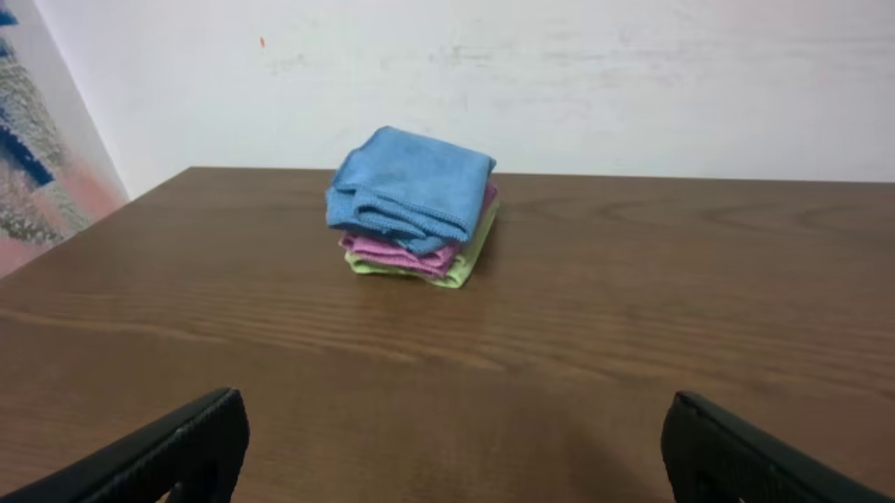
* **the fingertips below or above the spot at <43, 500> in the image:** above
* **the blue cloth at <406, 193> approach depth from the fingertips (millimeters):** 289
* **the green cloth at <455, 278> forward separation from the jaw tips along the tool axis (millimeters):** 279
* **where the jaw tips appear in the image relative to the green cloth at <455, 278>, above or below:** below
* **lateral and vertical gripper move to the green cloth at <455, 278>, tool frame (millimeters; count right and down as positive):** (+4, +125)
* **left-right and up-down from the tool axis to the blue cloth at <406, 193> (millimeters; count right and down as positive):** (-37, +50)
